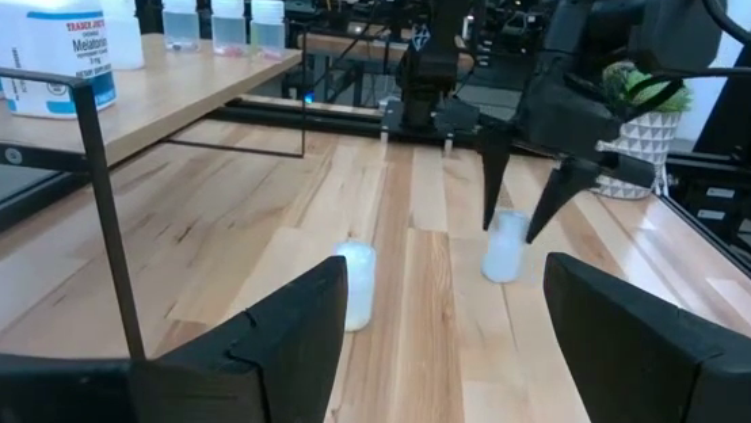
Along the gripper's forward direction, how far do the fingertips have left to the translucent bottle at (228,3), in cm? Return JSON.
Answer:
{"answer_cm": 37.0}
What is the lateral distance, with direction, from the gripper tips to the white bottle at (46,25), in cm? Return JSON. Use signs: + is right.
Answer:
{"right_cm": -19.5}
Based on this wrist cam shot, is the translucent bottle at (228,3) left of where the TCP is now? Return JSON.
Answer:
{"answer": true}
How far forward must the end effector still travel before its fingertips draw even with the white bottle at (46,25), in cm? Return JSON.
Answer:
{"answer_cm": 14.2}
